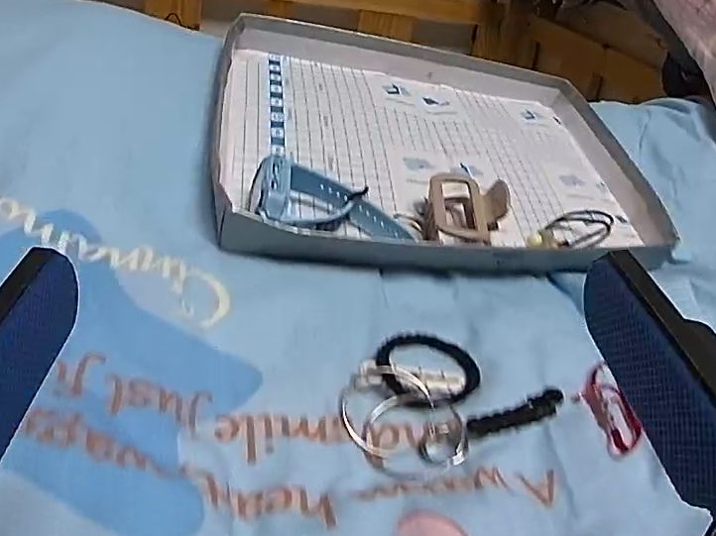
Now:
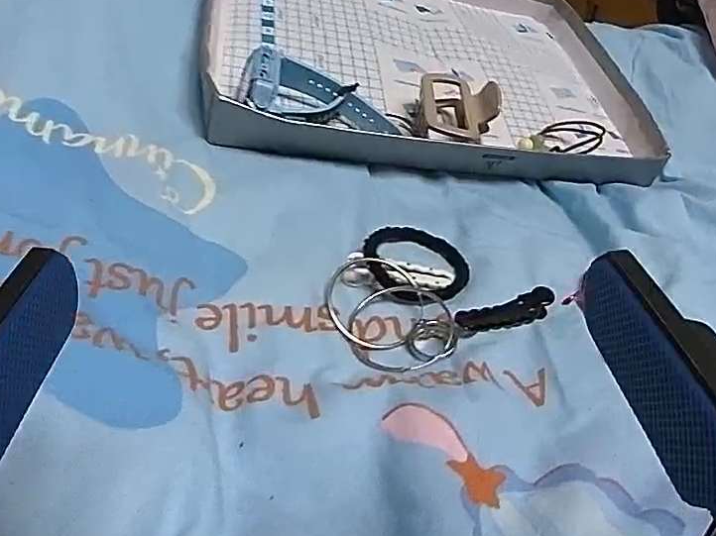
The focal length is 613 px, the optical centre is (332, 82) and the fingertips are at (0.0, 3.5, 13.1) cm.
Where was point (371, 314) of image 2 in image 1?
[384, 422]
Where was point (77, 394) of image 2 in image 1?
[102, 509]
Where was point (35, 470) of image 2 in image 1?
out of view
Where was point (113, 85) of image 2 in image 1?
[125, 196]
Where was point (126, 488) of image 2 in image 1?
out of view
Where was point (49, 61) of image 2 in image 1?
[60, 173]
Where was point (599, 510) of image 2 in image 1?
out of view
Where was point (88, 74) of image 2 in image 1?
[100, 185]
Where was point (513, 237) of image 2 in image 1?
[522, 337]
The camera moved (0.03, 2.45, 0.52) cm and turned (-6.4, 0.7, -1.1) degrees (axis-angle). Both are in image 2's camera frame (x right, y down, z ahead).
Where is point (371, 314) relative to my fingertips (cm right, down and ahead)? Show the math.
Same point in image 1: (384, 422)
Lens distortion: too large to triangulate
Depth ≈ 25.9 cm
Right of the camera ≈ 1.8 cm
Down from the camera ≈ 10.4 cm
Offset = (right, down, depth) − fingertips = (1.8, 10.4, 25.9) − (0.0, 3.5, 13.1) = (1.8, 6.9, 12.8) cm
Between the fingers? no
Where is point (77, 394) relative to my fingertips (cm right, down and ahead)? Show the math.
Same point in image 1: (102, 509)
Lens distortion: too large to triangulate
Depth ≈ 16.4 cm
Right of the camera ≈ -8.1 cm
Down from the camera ≈ 9.9 cm
Offset = (right, down, depth) − fingertips = (-8.1, 9.9, 16.4) − (0.0, 3.5, 13.1) = (-8.1, 6.4, 3.3) cm
Between the fingers? no
